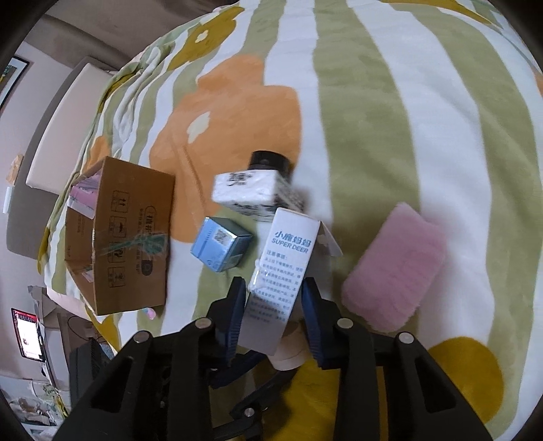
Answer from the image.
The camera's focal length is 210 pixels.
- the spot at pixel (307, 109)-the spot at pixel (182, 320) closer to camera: the spot at pixel (307, 109)
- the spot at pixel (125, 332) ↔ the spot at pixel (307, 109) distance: 42.5 centimetres
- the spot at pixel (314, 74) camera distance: 15.9 centimetres
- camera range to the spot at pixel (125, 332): 27.0 centimetres
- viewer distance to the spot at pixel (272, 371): 15.0 centimetres
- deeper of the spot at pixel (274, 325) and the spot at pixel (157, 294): the spot at pixel (157, 294)
